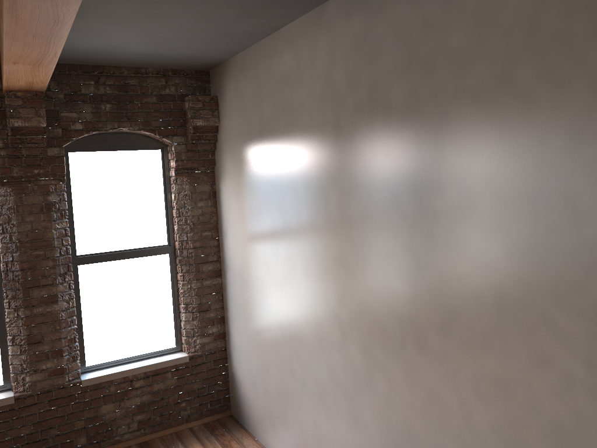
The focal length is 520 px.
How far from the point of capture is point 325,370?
3.51 meters

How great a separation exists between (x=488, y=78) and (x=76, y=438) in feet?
14.4

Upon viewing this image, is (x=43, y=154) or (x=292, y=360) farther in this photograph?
(x=43, y=154)

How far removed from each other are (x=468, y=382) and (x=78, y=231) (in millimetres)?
3583

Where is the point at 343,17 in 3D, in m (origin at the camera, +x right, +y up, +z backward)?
(0.26, 1.07, -3.03)

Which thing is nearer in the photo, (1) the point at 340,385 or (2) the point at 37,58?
(2) the point at 37,58

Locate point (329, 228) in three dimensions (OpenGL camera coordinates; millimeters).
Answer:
(201, -186, -3331)

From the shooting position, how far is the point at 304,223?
3605 millimetres

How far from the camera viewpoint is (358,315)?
313cm

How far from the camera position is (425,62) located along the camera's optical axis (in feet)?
8.15

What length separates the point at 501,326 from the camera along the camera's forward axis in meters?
2.21

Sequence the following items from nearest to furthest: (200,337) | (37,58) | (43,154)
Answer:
1. (37,58)
2. (43,154)
3. (200,337)

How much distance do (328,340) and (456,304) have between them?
1238mm

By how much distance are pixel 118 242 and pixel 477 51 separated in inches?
145

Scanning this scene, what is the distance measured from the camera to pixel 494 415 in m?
2.28

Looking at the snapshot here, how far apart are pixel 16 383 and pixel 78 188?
1.70 m

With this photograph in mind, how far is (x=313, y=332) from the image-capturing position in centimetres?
362

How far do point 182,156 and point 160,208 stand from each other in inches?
22.4

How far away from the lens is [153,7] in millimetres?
3087

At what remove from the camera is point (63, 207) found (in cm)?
443

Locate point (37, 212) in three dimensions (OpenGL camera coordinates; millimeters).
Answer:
(-2166, -99, -4279)

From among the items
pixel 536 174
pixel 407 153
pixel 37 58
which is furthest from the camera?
pixel 37 58

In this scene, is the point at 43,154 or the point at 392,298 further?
the point at 43,154
